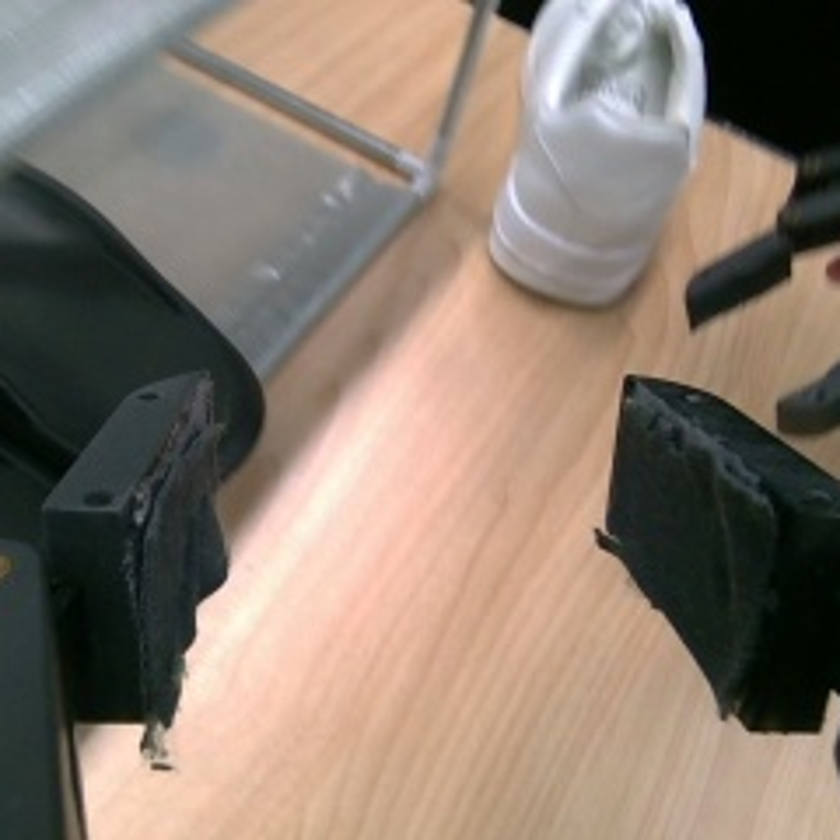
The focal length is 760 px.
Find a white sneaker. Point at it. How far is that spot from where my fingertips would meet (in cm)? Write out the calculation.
Where the fingertips would meet: at (407, 433), depth ≈ 11.2 cm
White sneaker: at (614, 68), depth ≈ 40.4 cm
Ahead = object depth - fingertip depth = 40.4 - 11.2 = 29.2 cm
Right of the fingertips ≈ 13.7 cm
Down from the fingertips ≈ -19.0 cm
Distance = √(ahead² + right² + down²) = √(29.2² + 13.7² + (-19.0)²) = 37.4 cm
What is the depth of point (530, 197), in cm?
36.6
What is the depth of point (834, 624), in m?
0.07
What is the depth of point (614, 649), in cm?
30.9
